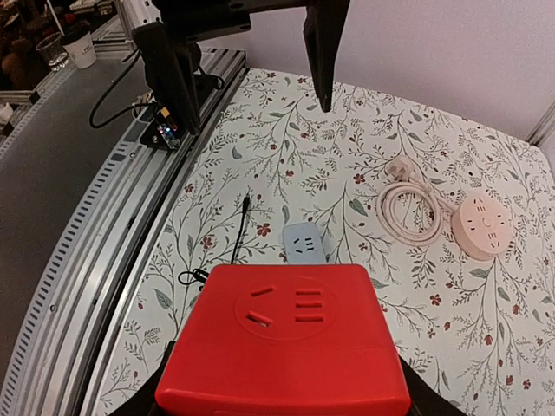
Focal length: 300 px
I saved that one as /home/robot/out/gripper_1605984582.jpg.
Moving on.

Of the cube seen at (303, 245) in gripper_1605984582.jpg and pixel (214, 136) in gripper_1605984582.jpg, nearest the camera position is the cube seen at (303, 245) in gripper_1605984582.jpg.
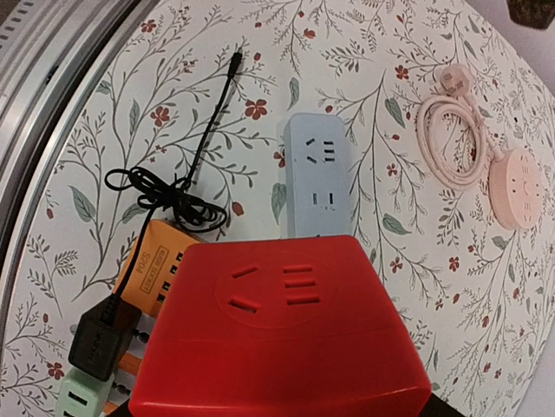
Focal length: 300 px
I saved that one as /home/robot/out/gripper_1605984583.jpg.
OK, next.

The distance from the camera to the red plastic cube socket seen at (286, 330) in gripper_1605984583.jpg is 5.8 cm.
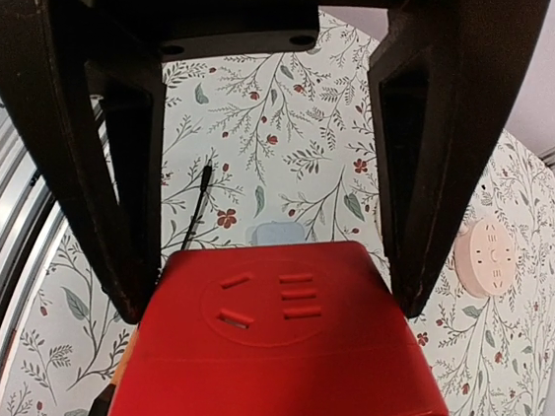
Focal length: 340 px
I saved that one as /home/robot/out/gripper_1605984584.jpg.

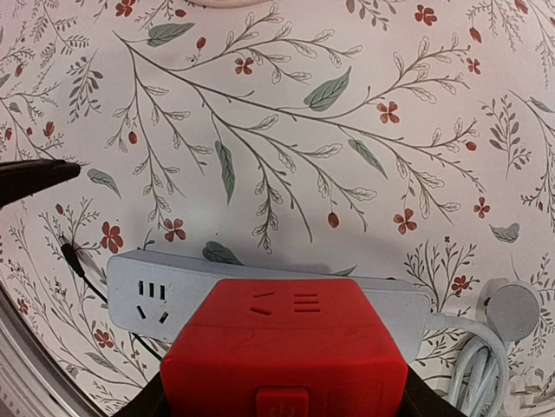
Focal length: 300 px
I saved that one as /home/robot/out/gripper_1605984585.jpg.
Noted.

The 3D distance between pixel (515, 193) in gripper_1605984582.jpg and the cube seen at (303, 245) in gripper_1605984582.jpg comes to 42.1 cm.
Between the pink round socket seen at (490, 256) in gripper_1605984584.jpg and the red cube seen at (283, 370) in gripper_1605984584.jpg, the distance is 40.3 cm.
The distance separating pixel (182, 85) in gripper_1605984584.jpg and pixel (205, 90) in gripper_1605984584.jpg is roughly 2.7 cm.
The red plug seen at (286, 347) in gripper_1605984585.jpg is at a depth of 6.5 cm.
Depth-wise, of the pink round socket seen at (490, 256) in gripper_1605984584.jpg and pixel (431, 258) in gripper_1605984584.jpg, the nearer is pixel (431, 258) in gripper_1605984584.jpg.
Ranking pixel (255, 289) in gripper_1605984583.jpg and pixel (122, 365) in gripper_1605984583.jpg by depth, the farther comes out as pixel (122, 365) in gripper_1605984583.jpg.
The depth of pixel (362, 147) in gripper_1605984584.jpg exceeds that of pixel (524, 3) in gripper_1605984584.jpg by 34.2 cm.
